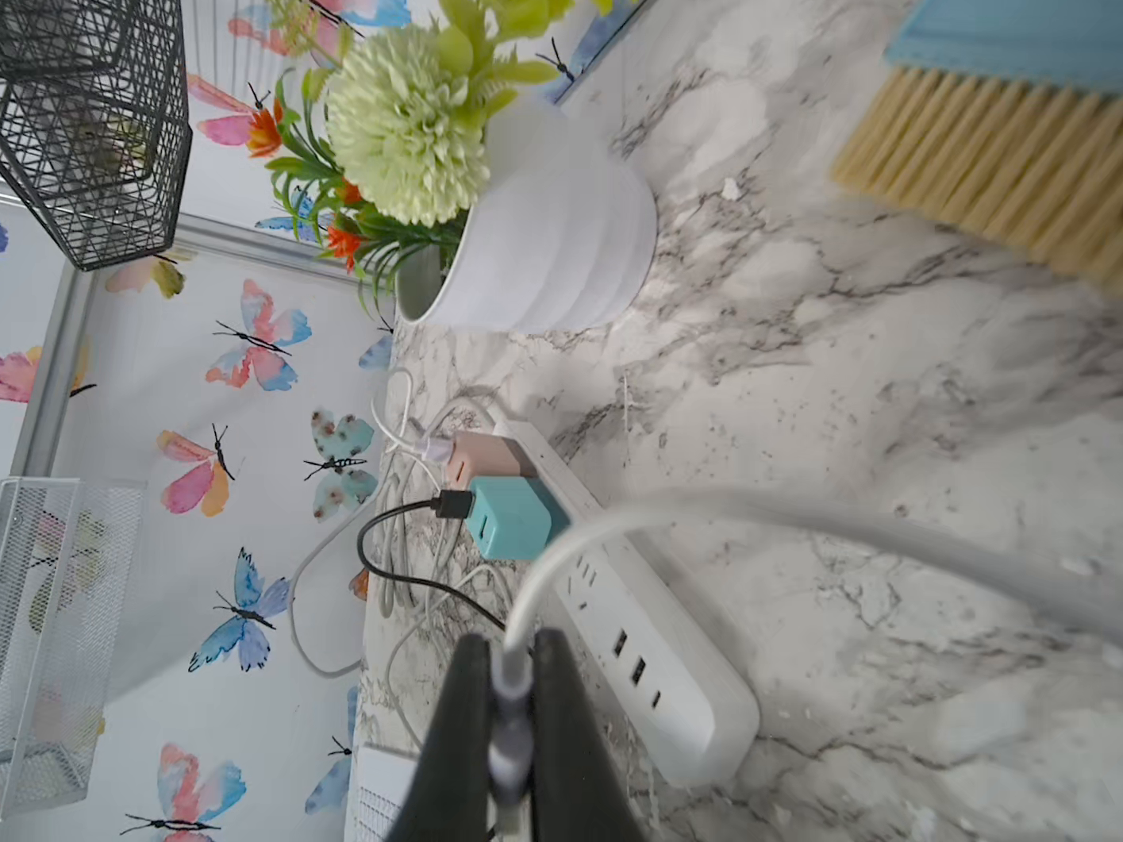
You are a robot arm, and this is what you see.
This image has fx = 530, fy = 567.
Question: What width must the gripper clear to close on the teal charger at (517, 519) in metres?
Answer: 0.053 metres

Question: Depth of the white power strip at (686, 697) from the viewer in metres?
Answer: 0.202 metres

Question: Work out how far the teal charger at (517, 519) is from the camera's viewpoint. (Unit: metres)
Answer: 0.273 metres

